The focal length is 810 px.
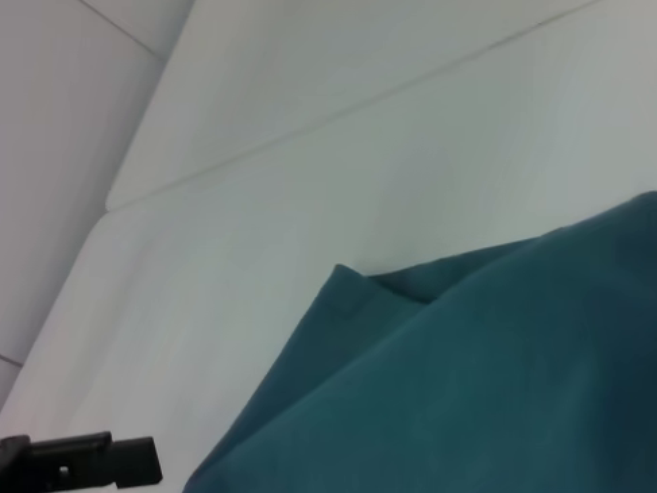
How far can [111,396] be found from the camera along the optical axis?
62.7 centimetres

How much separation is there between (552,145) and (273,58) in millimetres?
391

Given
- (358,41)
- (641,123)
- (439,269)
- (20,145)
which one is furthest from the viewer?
(20,145)

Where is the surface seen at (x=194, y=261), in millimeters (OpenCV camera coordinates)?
(-102, 12, 635)

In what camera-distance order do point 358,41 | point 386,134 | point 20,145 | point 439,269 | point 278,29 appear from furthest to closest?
point 20,145 → point 278,29 → point 358,41 → point 386,134 → point 439,269

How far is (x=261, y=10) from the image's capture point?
0.809 metres

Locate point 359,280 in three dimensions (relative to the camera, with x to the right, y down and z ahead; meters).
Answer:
(0.016, 0.018, 0.429)

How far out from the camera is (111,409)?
613 millimetres

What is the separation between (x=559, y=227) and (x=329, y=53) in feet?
1.085

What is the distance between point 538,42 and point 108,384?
0.412 metres

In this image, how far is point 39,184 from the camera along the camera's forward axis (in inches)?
35.52

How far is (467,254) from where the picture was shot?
38.5cm

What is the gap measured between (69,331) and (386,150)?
41.9cm

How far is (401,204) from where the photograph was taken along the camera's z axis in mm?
451

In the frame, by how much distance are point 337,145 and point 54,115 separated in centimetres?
48.2

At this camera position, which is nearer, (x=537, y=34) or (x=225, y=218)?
(x=537, y=34)

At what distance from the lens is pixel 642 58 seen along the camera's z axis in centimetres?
36.1

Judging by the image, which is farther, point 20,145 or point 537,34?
point 20,145

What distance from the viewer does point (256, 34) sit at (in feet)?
2.567

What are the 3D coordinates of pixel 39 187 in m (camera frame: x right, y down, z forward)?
(-0.307, -0.063, 0.902)

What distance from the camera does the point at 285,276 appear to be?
51.3 centimetres

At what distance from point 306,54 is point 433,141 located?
0.241 meters

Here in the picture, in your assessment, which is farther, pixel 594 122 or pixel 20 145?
pixel 20 145
